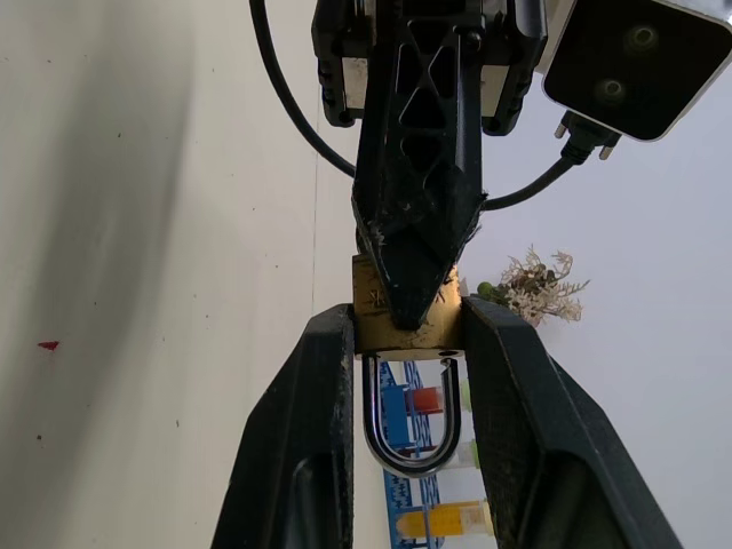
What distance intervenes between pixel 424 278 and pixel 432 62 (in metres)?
0.046

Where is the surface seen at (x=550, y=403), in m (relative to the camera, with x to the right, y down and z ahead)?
(0.027, 0.018, 0.064)

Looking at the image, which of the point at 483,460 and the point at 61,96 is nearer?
the point at 483,460

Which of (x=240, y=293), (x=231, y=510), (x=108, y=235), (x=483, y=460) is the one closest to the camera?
(x=231, y=510)

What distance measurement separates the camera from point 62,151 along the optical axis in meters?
0.144

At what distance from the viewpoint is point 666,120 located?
130 mm

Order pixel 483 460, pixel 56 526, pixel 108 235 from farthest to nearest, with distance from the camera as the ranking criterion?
pixel 108 235 > pixel 56 526 > pixel 483 460

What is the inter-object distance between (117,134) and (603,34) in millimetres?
170

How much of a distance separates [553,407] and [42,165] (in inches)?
6.02

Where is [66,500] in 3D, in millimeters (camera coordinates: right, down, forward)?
(-80, 62, 121)

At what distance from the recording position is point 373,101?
97 mm

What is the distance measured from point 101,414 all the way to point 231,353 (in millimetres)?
86

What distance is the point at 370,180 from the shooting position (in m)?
0.092

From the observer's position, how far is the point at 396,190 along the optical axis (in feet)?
0.299

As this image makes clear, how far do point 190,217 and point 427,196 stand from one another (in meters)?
0.152

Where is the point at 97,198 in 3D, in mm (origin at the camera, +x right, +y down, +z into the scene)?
(-91, -26, 155)

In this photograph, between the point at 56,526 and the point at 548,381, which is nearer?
the point at 548,381

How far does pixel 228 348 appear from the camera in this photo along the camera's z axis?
0.221 metres

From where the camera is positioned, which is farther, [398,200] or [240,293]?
[240,293]

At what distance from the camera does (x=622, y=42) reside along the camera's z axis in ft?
0.418

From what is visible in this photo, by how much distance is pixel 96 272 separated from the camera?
148mm

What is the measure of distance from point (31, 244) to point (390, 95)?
0.358 ft

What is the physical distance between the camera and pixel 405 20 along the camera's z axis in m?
0.098
